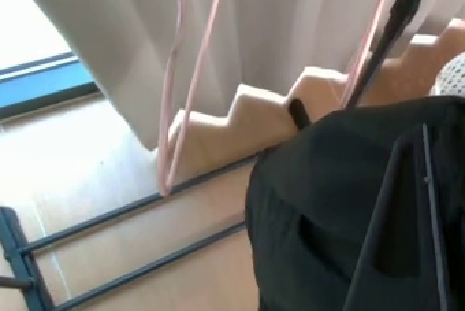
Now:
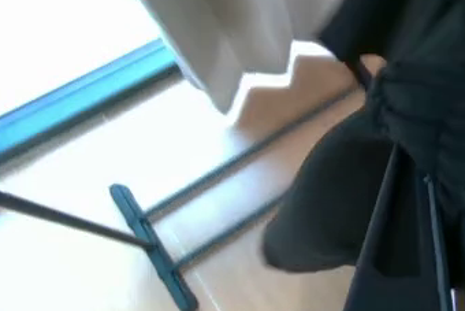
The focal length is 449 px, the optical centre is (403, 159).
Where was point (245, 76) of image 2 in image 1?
[180, 112]
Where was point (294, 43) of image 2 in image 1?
[241, 86]
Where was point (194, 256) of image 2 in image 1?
[81, 302]
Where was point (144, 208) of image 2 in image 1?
[30, 240]
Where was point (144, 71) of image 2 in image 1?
[61, 85]
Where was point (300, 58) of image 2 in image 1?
[244, 97]
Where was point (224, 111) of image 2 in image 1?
[148, 144]
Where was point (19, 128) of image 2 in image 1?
out of view
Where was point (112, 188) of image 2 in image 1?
out of view
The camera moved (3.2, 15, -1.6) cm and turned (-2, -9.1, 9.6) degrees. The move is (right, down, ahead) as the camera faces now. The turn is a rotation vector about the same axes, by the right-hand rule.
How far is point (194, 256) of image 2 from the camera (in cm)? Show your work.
Same point in image 1: (81, 302)
Lens distortion: small
Corrected for the turn = (81, 302) rotated by (2, 9.1, -9.6) degrees = (205, 314)
Shift in y = 314 − 256 = 58 px
Pixels from centre = 314 − 159 = 155 px
Depth = (focal length × move down − pixels from centre × move ahead) / shift = (449 × 15 − 155 × (-1.6)) / 58 = (6735 − (-248)) / 58 = 6983 / 58 = 120.4 cm
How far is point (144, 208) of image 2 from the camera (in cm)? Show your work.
Same point in image 1: (30, 240)
Lens distortion: small
Corrected for the turn = (30, 240) rotated by (2, 9.1, -9.6) degrees = (154, 265)
Shift in y = 265 − 208 = 57 px
Pixels from centre = 265 − 159 = 106 px
Depth = (focal length × move down − pixels from centre × move ahead) / shift = (449 × 15 − 106 × (-1.6)) / 57 = (6735 − (-169.6)) / 57 = 6904.6 / 57 = 121.1 cm
